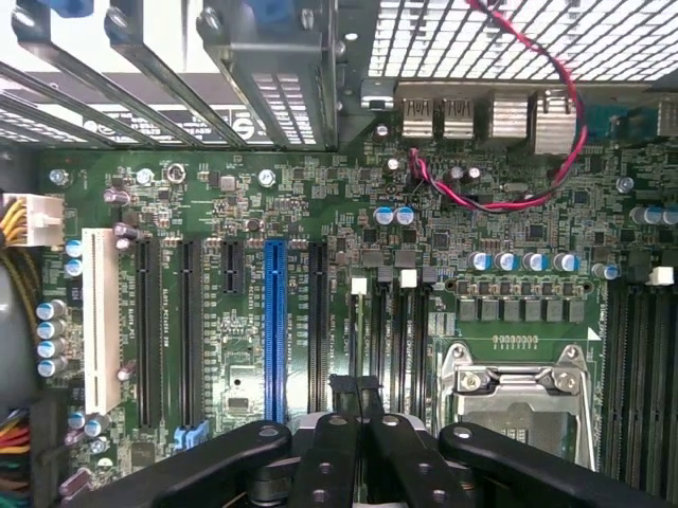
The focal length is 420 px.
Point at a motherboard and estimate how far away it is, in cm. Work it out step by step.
Position in the image: (260, 275)
Endpoints: (63, 316), (609, 297)
Span in the image = sqrt((609 - 63)^2 + (316 - 297)^2) = 546 px
True span: about 26.7 cm
Distance = focal length * true span / span in the image = 420 * 26.7 / 546 = 20.5 cm
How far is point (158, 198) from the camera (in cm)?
20.0
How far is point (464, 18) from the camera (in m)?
0.11
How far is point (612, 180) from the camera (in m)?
0.20
